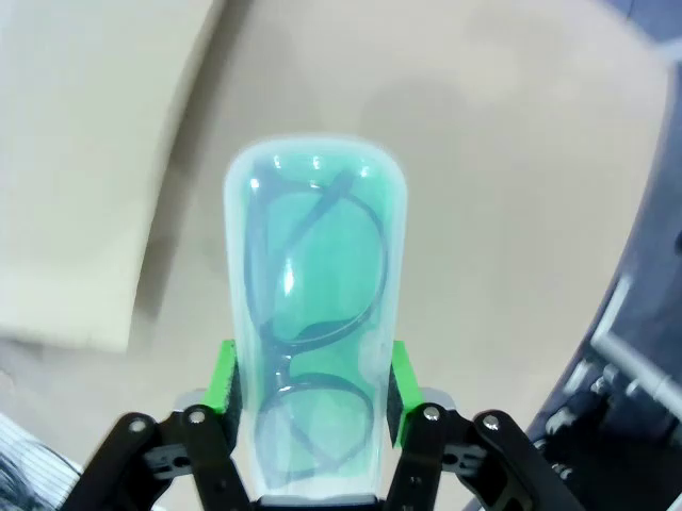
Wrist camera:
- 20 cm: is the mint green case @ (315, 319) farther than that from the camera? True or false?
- False
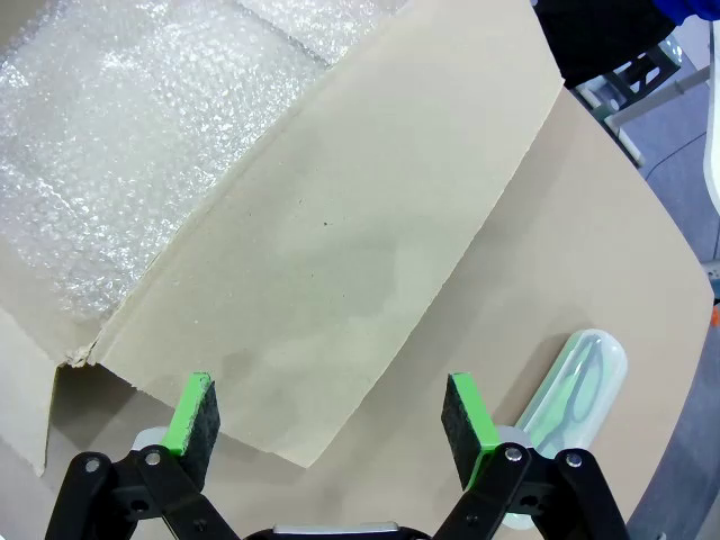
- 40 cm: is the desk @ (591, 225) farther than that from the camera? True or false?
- False
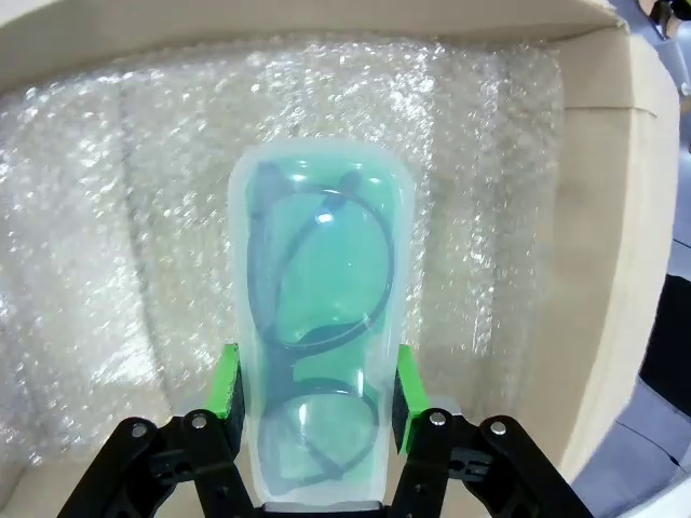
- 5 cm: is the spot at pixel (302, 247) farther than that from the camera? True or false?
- True
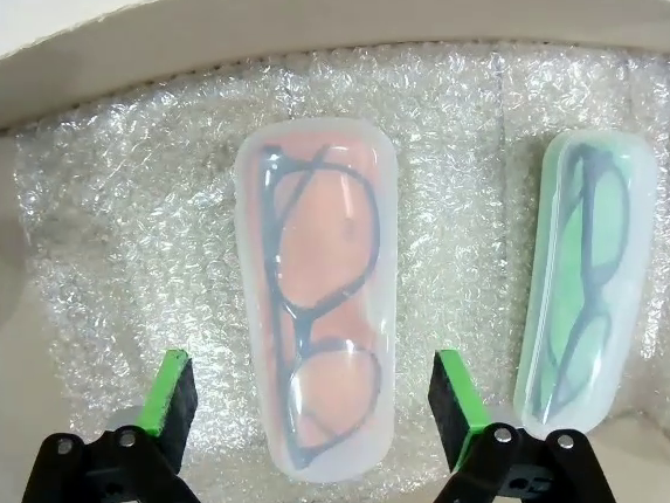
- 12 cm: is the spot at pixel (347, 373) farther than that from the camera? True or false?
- True
